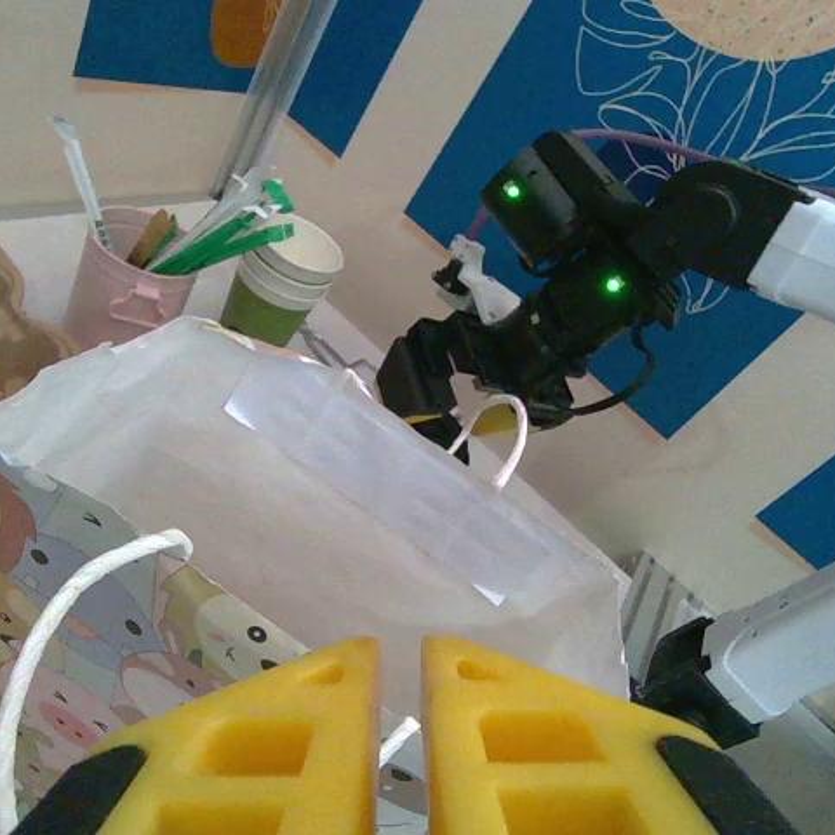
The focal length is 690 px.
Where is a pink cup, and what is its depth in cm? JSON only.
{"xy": [119, 303], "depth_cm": 53.4}
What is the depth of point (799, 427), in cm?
70.5
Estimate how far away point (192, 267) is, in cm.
54.1
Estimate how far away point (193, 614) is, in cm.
19.0
